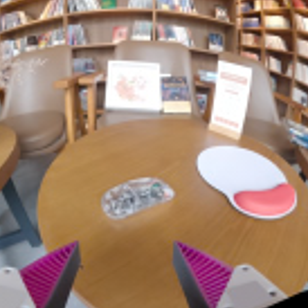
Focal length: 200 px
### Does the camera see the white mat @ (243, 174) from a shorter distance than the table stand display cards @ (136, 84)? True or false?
true

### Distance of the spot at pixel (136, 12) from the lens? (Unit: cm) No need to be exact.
162 centimeters

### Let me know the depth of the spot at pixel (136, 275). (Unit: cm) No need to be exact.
20 centimeters

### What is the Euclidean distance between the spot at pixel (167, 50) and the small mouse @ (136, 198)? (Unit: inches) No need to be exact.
42 inches

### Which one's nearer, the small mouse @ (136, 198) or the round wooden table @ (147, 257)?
the round wooden table

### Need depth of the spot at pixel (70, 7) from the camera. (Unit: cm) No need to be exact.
141 centimeters

